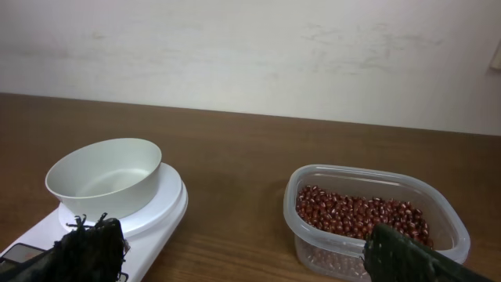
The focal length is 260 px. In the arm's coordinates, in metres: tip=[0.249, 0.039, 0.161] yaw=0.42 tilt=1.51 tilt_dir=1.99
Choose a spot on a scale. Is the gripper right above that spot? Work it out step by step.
Scale: pixel (149, 226)
Where the gripper would land: below the picture
Error right in the picture: about -0.111 m
Error up in the picture: about 0.132 m
Picture right, in the arm's axes = (cos(yaw), sin(yaw)) = (cos(0.42), sin(0.42)) = (0.913, 0.408)
Picture up, in the arm's axes = (-sin(yaw), cos(yaw)) = (-0.408, 0.913)
Move = error right * picture right + error up * picture up = -0.111 * (0.913, 0.408) + 0.132 * (-0.408, 0.913) = (-0.155, 0.075) m
Goal = tip + move = (0.249, 0.039) + (-0.155, 0.075) = (0.094, 0.114) m
Length of the move = sqrt((-0.155)^2 + 0.075^2) = 0.172 m
Lined up (within 0.02 m)? 0.172 >= 0.02, so no
